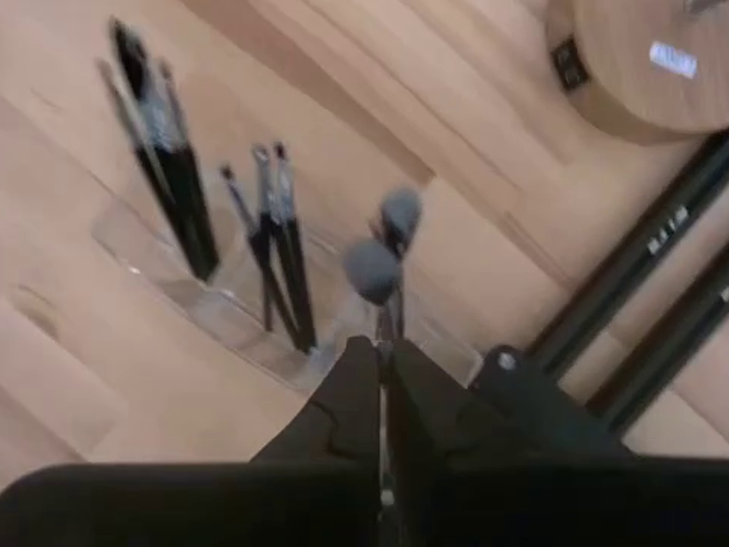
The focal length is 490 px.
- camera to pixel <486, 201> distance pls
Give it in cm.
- 31.4 cm
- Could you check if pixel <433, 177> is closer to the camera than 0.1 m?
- No
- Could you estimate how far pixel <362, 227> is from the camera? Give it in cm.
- 30.6 cm
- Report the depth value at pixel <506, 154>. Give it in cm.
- 31.5 cm
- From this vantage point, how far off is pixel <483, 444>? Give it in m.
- 0.064 m
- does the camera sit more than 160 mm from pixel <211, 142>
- Yes
